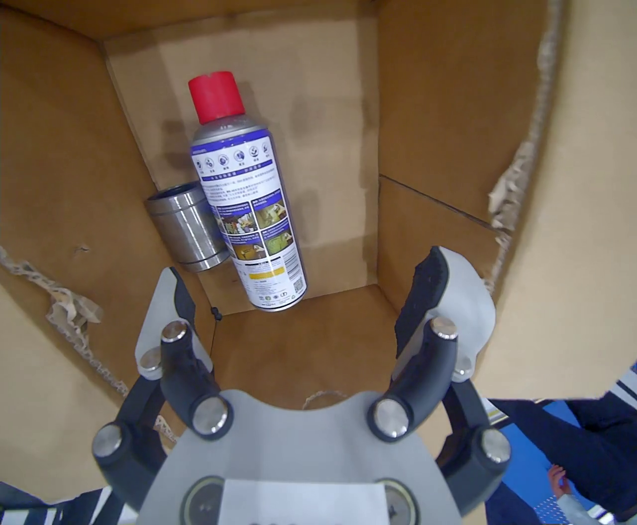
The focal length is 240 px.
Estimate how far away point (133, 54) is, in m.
0.167
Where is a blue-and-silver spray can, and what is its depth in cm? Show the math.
Position in the image: (246, 208)
Opposite edges: (211, 73), (276, 312)
Span in the image = √((276 − 211)² + (312 − 73)²) = 248 px
Actual span ≈ 19.3 cm
Depth = focal length × actual span / span in the image = 240 × 19.3 / 248 = 18.7 cm
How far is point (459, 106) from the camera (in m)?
0.127
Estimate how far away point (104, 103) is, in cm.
15.9
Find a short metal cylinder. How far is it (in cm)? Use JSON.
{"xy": [185, 226], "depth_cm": 19.3}
